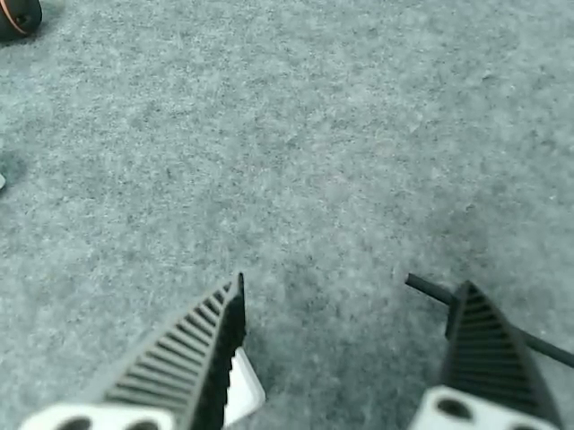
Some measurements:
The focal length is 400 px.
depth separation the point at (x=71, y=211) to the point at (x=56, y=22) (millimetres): 57
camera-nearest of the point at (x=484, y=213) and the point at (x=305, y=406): point at (x=305, y=406)
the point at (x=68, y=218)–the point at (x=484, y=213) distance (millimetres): 194
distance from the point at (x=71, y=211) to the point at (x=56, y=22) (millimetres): 137
